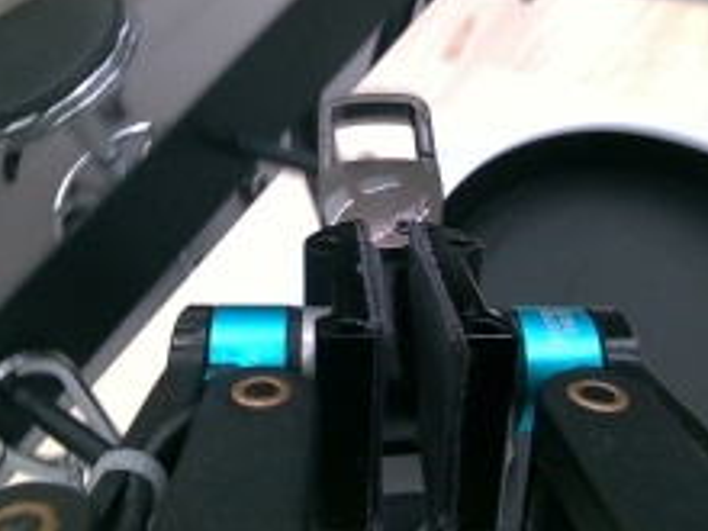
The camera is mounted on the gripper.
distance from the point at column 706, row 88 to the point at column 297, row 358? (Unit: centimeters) Roughly 38.5 centimeters in a straight line.
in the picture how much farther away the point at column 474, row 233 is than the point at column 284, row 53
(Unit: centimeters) The point at column 474, row 233 is farther by 19.0 centimeters.
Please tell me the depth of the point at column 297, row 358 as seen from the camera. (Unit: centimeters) It's roughly 8.6 centimeters from the lens.
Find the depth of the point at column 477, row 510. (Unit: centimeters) It's roughly 8.6 centimeters from the lens.
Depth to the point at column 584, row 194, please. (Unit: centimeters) The point at column 584, row 194 sits about 34.6 centimeters away.
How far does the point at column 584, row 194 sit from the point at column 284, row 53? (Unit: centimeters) 22.7 centimeters or so.
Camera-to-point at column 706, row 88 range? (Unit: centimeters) It's about 39.4 centimeters away.
